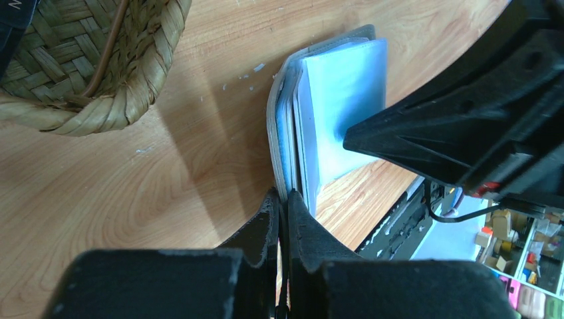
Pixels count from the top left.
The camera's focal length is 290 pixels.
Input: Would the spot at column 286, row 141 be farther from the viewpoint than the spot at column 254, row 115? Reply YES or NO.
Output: NO
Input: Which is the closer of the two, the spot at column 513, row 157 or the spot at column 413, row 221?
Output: the spot at column 513, row 157
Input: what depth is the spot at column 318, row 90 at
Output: 7.3 inches
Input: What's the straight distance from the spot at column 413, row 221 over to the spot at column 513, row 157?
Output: 11.0 inches
